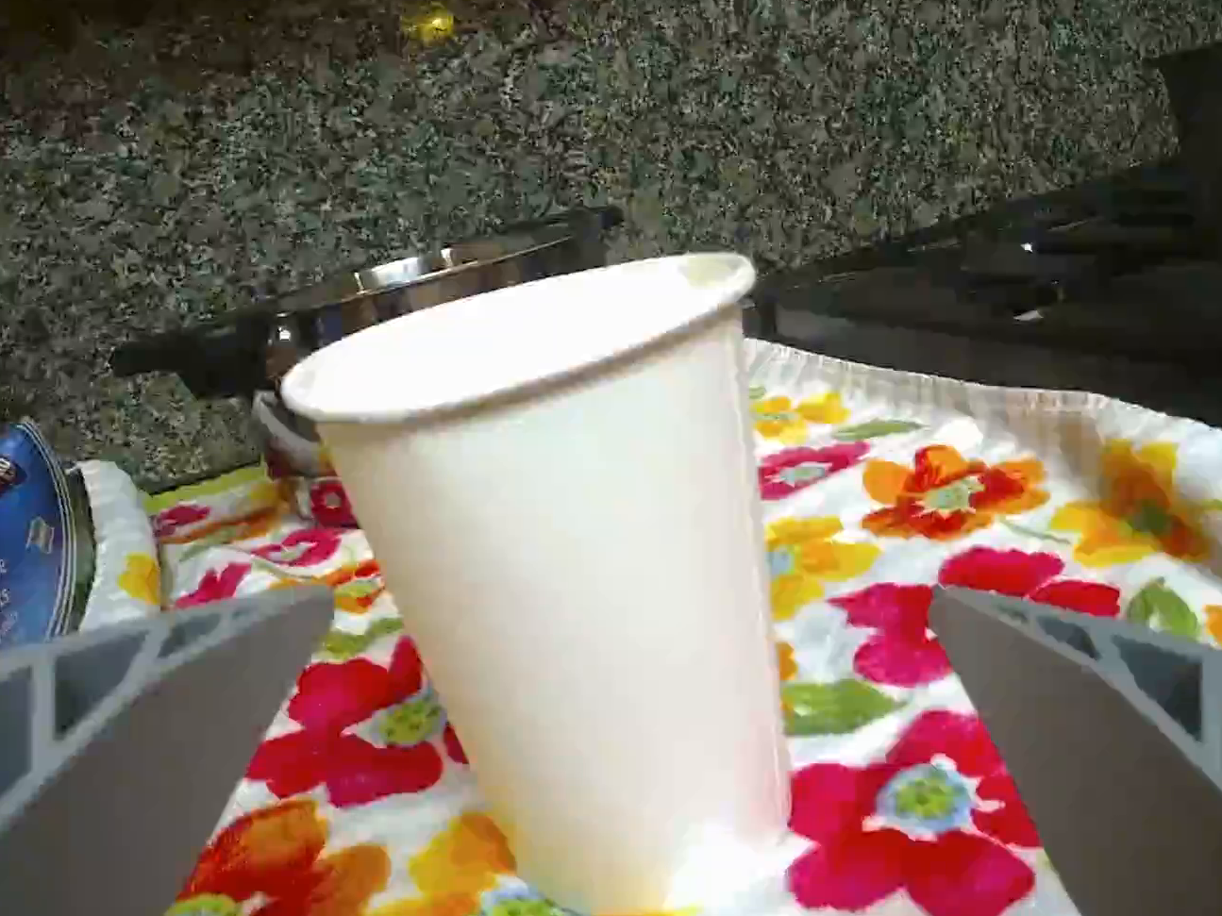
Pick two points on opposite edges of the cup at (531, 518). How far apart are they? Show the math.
Actual size ≈ 12.6 cm
Opposite edges: (515, 286), (559, 902)
Apparent size = √((559 - 515)² + (902 - 286)²) = 618 px
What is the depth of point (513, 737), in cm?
15.0
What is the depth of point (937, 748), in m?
0.185
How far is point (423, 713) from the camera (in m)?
0.245
